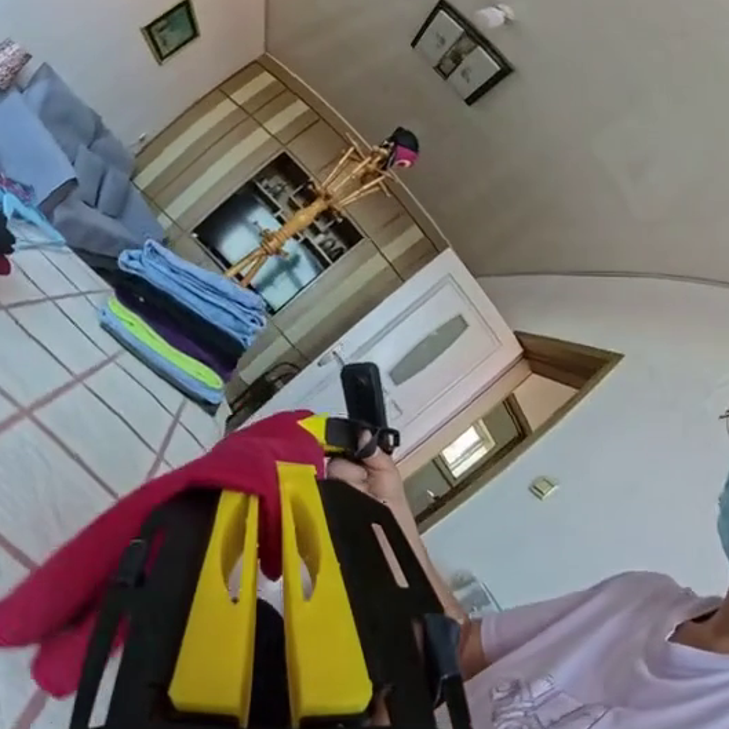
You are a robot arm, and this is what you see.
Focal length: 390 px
nearer of pixel 540,274 and pixel 146,266	pixel 146,266
range to pixel 197,660 (centimetres)	5
pixel 396,421 to pixel 542,509 depth separation (centimetres)	117
